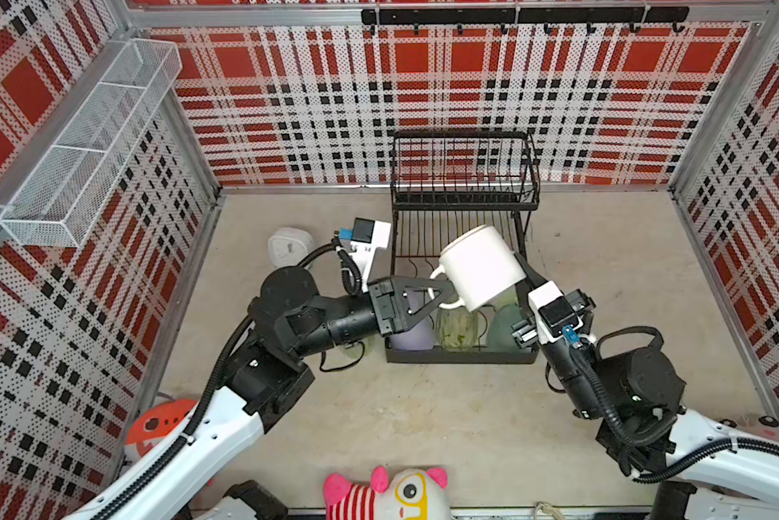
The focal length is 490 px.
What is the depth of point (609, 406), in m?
0.526
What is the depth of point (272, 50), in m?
0.990
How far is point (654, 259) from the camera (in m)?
1.108
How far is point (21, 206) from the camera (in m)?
0.646
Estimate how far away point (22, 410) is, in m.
0.691
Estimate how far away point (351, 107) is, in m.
1.112
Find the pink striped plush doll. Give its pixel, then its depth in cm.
(408, 519), 70.2 cm
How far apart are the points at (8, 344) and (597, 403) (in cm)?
77.1
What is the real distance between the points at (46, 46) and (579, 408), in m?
0.904
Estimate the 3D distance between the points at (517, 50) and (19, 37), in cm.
82.6
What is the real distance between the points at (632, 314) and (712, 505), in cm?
43.4
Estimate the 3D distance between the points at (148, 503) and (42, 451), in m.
0.445
